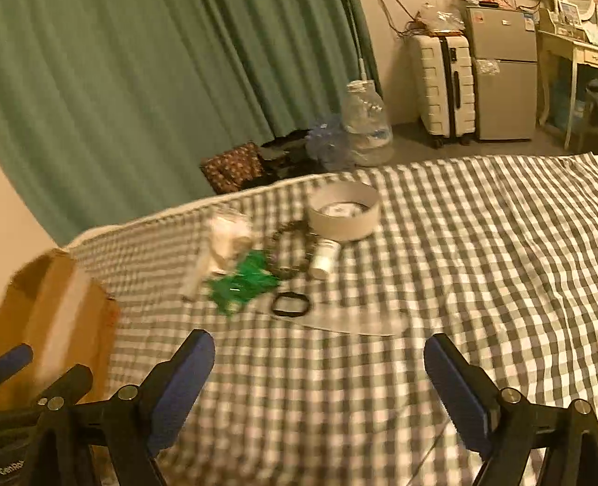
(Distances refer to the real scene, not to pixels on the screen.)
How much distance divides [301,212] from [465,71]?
1312mm

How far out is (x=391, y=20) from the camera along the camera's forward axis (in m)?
1.232

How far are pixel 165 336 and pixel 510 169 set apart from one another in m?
0.474

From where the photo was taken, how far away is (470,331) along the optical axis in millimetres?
199

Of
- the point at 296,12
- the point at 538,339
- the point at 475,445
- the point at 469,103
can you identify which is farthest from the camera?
the point at 296,12

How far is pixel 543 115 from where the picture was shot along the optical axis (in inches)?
46.77

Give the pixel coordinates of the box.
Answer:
(50, 319)

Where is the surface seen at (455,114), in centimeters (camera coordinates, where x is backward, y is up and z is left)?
(-122.4, 67.7, -79.3)

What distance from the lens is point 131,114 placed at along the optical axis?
918mm

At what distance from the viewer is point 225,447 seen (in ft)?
0.659

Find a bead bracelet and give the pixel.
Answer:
(290,249)

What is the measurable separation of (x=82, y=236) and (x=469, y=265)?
783 mm

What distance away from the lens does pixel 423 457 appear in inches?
5.78

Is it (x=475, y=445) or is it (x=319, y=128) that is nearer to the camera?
(x=475, y=445)

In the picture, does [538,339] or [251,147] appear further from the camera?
[251,147]

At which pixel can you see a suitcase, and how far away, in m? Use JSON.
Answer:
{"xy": [442, 90], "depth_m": 1.152}

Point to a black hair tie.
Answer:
(290, 304)

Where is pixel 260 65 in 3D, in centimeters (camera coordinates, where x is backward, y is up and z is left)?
(-162.1, 116.1, 26.9)

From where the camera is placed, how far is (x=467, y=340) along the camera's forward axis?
0.640 ft

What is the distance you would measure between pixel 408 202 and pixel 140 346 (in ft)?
1.236

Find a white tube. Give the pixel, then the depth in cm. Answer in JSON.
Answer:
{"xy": [324, 258], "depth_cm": 28.6}

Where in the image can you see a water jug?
(365, 123)

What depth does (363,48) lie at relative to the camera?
1.430 meters
